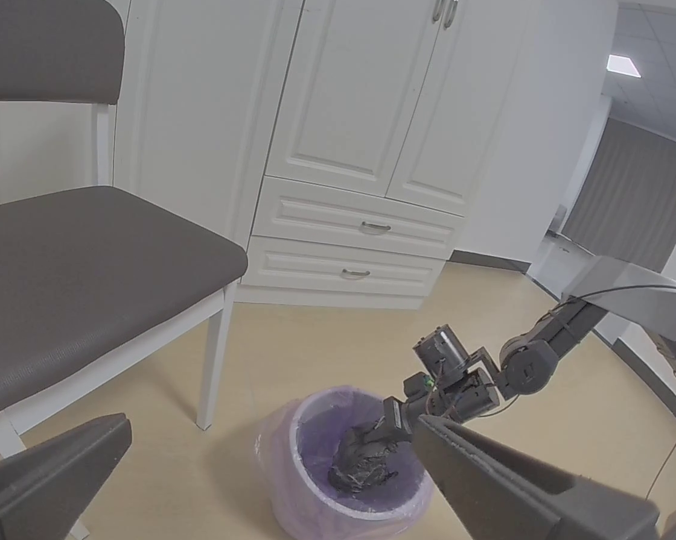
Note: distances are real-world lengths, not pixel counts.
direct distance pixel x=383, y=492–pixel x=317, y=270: 718 millimeters.
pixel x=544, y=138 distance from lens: 1852 millimeters.
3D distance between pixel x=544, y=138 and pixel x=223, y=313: 2288 millimeters.
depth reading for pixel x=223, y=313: 452 millimeters.
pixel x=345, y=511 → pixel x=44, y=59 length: 778 millimeters.
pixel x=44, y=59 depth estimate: 277 millimeters.
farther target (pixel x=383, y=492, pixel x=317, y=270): Pixel x=317, y=270.
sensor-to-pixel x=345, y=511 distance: 348 millimeters.
